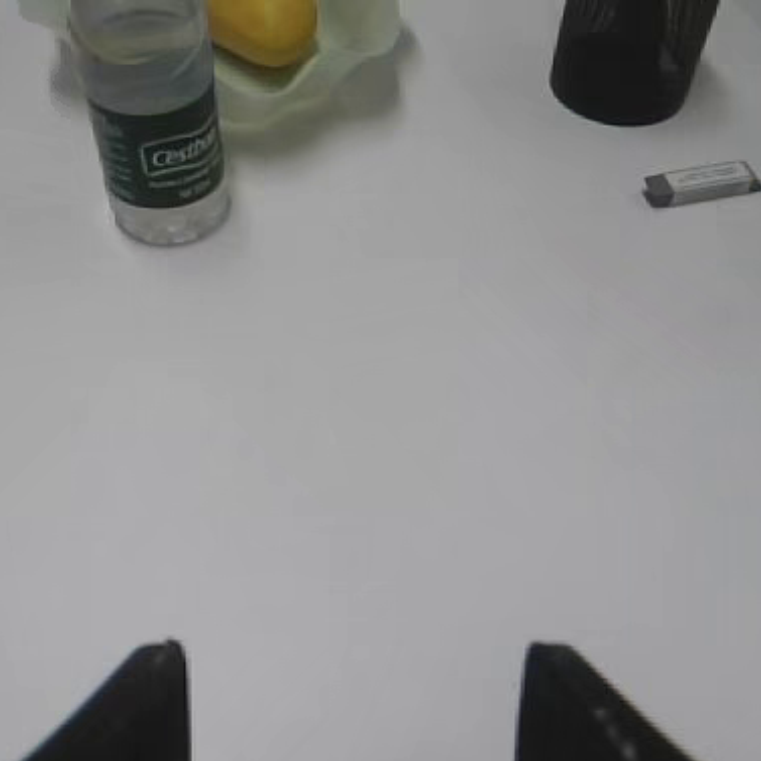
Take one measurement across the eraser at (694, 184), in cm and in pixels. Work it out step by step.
Real span ≈ 5.9 cm
Endpoints: (644, 193), (754, 175)
Span in pixels = √((754 - 644)² + (193 - 175)²) = 111 px
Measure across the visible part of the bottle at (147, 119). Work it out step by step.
Real span ≈ 5.5 cm
Endpoints: (93, 126), (217, 110)
Span in pixels = √((217 - 93)² + (126 - 110)²) = 125 px
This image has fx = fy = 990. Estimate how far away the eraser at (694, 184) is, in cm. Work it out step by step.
Distance = focal length × real span / span in pixels = 990 × 5.9 / 111 = 52.6 cm
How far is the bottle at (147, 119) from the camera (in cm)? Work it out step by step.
Distance = focal length × real span / span in pixels = 990 × 5.5 / 125 = 43.6 cm
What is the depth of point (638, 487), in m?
0.410
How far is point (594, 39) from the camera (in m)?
0.524
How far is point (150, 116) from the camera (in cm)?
43.1
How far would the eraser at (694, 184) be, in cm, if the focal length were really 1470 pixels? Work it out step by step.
Distance = focal length × real span / span in pixels = 1470 × 5.9 / 111 = 78.1 cm
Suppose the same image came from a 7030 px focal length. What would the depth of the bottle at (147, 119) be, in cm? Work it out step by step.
Distance = focal length × real span / span in pixels = 7030 × 5.5 / 125 = 309.3 cm
